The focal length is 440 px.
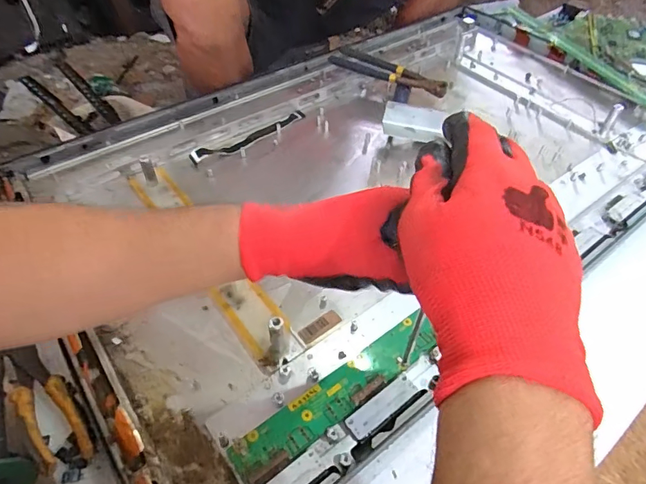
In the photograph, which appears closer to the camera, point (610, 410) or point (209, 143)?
point (610, 410)

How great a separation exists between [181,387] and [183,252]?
0.685 ft

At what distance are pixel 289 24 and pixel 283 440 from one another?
0.932 meters

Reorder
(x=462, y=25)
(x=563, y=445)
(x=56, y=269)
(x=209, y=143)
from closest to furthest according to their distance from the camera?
(x=563, y=445), (x=56, y=269), (x=209, y=143), (x=462, y=25)

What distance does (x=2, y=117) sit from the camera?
4.095 feet

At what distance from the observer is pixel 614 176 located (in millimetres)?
657

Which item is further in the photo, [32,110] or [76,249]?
[32,110]

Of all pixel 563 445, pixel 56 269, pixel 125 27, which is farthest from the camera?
pixel 125 27

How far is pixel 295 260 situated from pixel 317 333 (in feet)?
0.660

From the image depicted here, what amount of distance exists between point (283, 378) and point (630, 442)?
0.639m

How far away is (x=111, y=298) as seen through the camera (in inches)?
11.38

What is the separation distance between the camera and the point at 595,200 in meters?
0.623

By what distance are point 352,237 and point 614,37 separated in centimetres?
101.1

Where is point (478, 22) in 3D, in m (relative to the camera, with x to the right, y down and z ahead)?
(0.357, -0.503, 1.005)

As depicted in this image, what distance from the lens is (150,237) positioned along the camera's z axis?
28.1 cm

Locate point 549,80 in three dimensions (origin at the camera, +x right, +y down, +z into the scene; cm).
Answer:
(43.5, -30.9, 83.9)

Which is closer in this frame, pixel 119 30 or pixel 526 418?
pixel 526 418

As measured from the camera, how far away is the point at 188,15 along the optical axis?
0.645 meters

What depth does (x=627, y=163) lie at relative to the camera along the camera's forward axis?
67.7 cm

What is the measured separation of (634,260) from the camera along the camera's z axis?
0.601m

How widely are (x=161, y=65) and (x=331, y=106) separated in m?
0.960

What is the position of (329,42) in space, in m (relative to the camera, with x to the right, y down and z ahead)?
(0.015, -0.498, 1.090)

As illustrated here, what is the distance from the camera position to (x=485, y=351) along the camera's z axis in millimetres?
171
